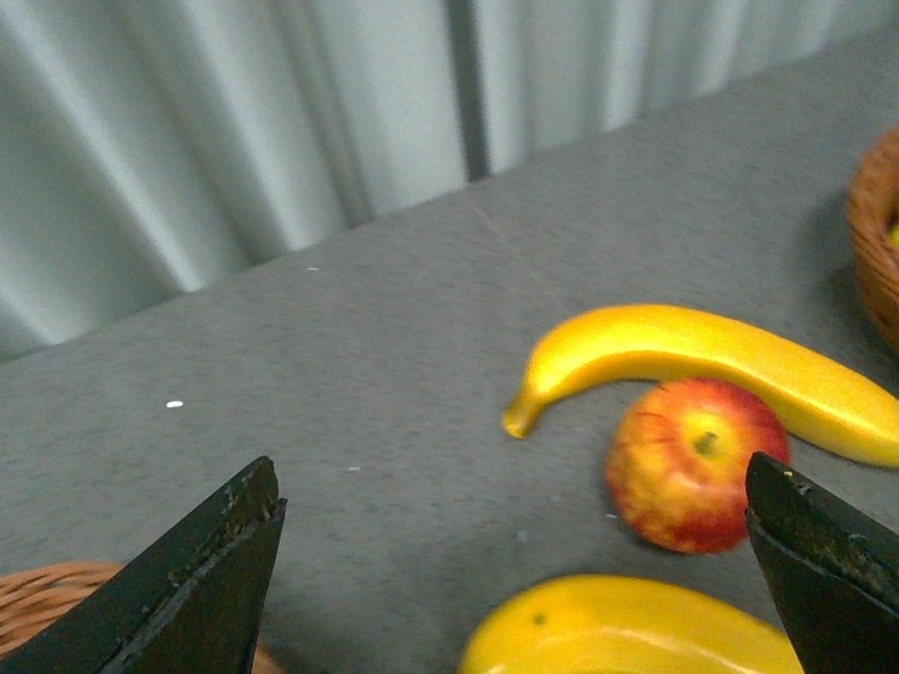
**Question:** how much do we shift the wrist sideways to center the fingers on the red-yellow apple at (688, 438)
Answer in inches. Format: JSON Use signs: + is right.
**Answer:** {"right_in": 3.4}

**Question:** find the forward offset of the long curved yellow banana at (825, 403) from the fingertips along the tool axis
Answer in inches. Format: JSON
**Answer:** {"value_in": 5.1}

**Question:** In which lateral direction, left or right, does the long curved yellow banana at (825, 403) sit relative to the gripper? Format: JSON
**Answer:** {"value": "right"}

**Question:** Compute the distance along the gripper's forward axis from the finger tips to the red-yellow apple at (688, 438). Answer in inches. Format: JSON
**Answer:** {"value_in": 3.7}

